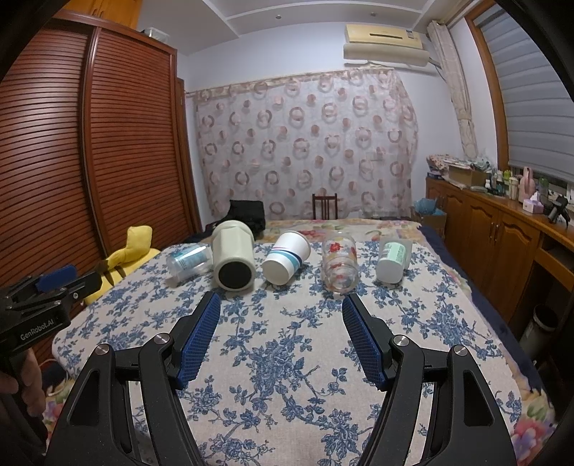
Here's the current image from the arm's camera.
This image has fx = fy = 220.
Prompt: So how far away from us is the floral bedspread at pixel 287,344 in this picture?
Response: It's roughly 24.8 cm from the lens.

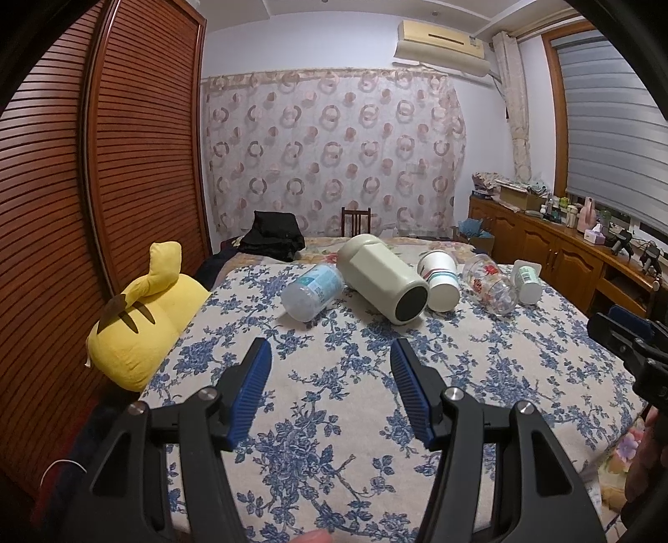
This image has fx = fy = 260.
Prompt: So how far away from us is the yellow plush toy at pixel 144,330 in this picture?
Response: It's roughly 46.5 cm from the lens.

